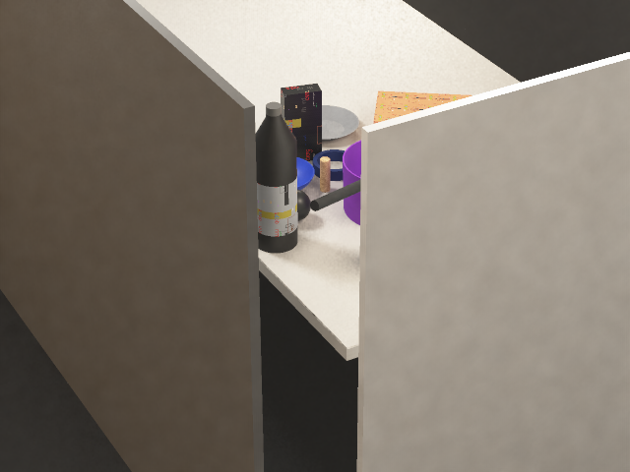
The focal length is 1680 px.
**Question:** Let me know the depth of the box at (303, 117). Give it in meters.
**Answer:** The box at (303, 117) has a depth from the camera of 3.60m.

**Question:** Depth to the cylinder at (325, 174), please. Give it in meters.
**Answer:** From the look of it, the cylinder at (325, 174) is 3.52m from the camera.

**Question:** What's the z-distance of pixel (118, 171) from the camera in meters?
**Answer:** From the look of it, pixel (118, 171) is 3.32m from the camera.

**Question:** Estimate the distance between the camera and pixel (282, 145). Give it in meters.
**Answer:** Pixel (282, 145) appears at a camera distance of 3.23m.

